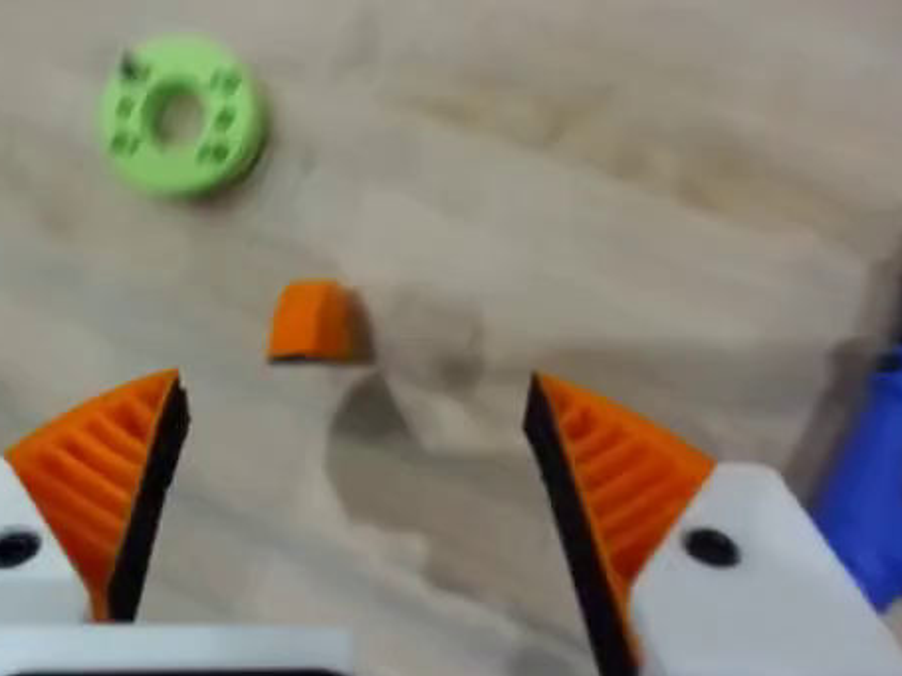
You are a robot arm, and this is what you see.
(1) Width of the green holed disc please.
Solution: 3.4 inches
(2) In terms of distance to the camera, which is greater: the blue screwdriver or the green holed disc?
Solution: The green holed disc
(3) Please compute the straight-line distance between the green holed disc located at (175,66) and the blue screwdriver located at (889,502).
Solution: 15.5 inches
